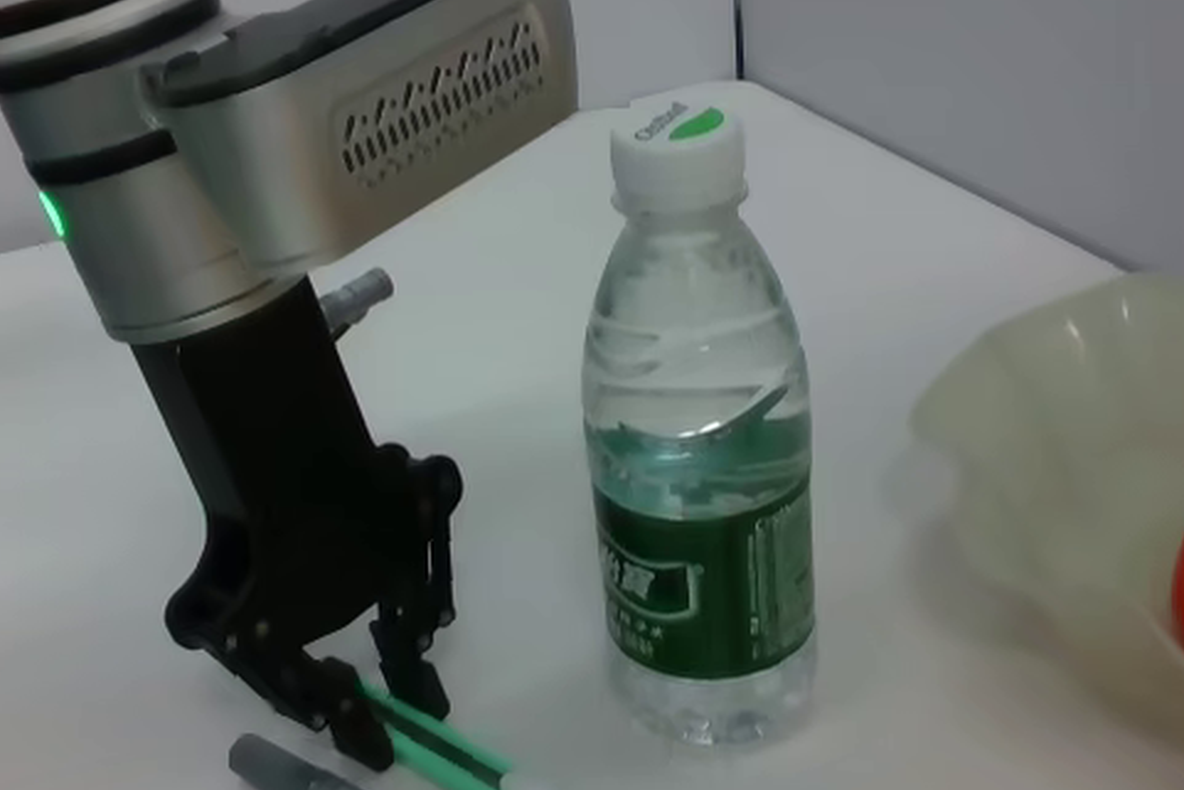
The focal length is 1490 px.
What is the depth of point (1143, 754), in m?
0.40
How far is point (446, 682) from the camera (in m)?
0.46
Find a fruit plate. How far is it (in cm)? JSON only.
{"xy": [1099, 409], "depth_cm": 50.0}
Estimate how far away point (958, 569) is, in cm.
48.1
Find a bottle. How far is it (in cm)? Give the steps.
Position in the image: (695, 365)
Endpoints: (587, 426), (808, 420)
Size in pixels = √((808 − 587)² + (426 − 420)²) = 221 px
True size ≈ 5.7 cm
Depth = focal length × true size / size in pixels = 1490 × 5.7 / 221 = 38.4 cm
